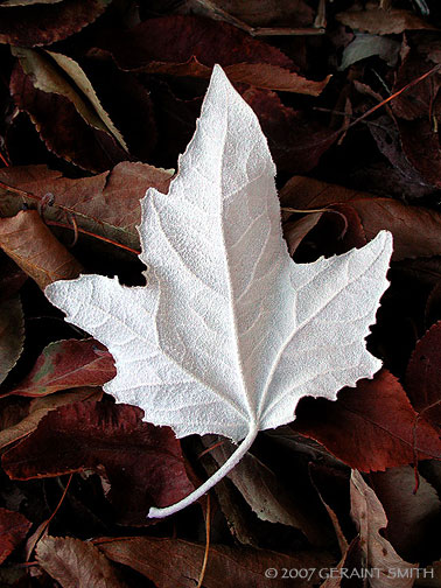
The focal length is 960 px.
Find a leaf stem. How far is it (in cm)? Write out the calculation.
Pixel: (210, 480)
Edges: (147, 517), (258, 429)
Size in the image = √((258 − 147)² + (517 − 429)²) = 142 px
Actual size ≈ 2.7 cm
Distance = focal length × actual size ÷ size in the image = 960 × 2.7 ÷ 142 = 18.3 cm
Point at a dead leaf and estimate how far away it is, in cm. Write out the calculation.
Pixel: (208, 53)
Edges: (112, 39), (327, 78)
Size in the image = √((327 − 112)² + (78 − 39)²) = 219 px
Actual size ≈ 4.7 cm
Distance = focal length × actual size ÷ size in the image = 960 × 4.7 ÷ 219 = 20.6 cm
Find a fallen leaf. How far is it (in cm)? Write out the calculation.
Pixel: (228, 298)
Edges: (217, 67), (228, 469)
Size in the image = √((228 − 217)² + (469 − 67)²) = 402 px
Actual size ≈ 7.6 cm
Distance = focal length × actual size ÷ size in the image = 960 × 7.6 ÷ 402 = 18.1 cm
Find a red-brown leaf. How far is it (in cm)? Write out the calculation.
Pixel: (68, 368)
Edges: (12, 391), (110, 355)
Size in the image = √((110 − 12)² + (391 − 355)²) = 104 px
Actual size ≈ 2.1 cm
Distance = focal length × actual size ÷ size in the image = 960 × 2.1 ÷ 104 = 19.4 cm
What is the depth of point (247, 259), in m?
0.178
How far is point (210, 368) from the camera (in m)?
0.183
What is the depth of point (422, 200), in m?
0.207
